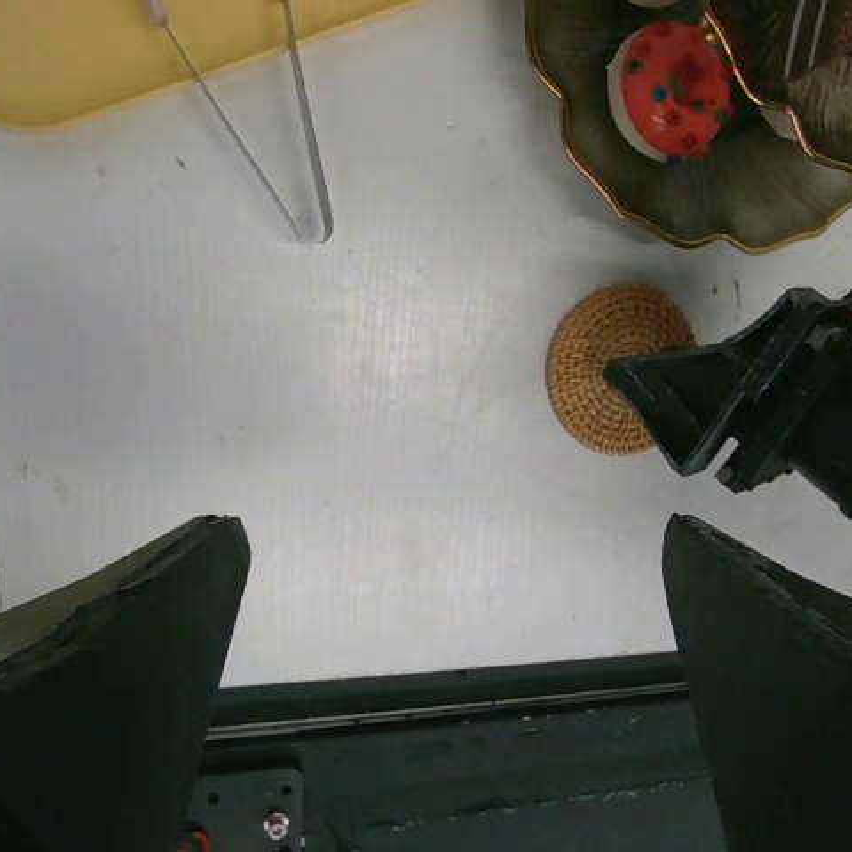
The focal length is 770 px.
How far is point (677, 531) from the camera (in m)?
0.139
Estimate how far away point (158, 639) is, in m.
0.108
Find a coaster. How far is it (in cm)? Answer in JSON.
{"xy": [627, 320], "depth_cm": 44.3}
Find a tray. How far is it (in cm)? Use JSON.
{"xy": [47, 63], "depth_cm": 33.6}
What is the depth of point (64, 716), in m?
0.083
